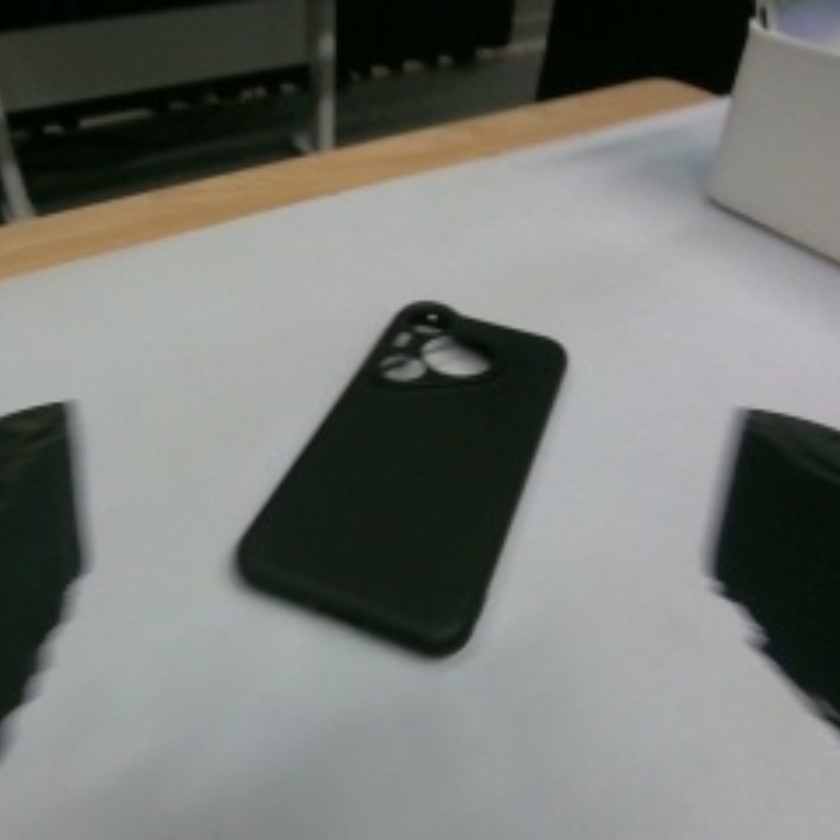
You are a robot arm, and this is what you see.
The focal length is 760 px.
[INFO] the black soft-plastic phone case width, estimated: 7.4 centimetres.
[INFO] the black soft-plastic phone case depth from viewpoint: 24.5 centimetres.
